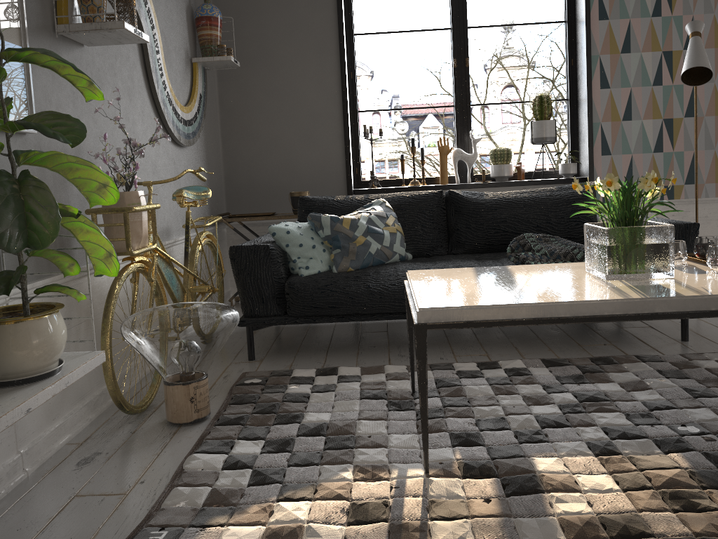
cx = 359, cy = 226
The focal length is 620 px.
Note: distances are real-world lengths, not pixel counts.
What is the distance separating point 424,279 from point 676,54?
3.42m

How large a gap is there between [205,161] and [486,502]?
3192mm

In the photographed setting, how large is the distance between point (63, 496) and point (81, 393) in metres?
0.62

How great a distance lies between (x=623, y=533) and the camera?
1451mm

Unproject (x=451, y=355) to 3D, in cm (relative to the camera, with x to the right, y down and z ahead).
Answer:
(45, 62, 301)

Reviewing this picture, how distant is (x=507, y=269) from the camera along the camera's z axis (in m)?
2.36

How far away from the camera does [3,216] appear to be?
152cm

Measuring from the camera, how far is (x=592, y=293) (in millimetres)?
1827

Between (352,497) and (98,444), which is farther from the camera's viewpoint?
(98,444)

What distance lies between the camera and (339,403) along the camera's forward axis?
2396 mm

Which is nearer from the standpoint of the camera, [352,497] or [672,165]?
[352,497]

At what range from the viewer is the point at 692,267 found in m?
2.19

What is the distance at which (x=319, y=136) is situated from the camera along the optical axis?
15.3 ft

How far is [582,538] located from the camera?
4.75ft

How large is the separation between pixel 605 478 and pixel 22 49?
6.53 feet

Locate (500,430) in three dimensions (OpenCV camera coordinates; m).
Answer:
(0.47, 0.68, 2.08)

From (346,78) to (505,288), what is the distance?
117 inches

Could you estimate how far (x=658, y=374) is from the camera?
2533 millimetres

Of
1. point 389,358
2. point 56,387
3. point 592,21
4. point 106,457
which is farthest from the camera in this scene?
point 592,21

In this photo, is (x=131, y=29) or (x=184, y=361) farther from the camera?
(x=131, y=29)

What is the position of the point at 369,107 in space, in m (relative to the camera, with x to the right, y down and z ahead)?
(0.58, -6.80, 35.16)

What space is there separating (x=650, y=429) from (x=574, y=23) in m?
3.55

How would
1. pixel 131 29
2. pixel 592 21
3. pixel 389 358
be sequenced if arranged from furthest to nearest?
1. pixel 592 21
2. pixel 389 358
3. pixel 131 29
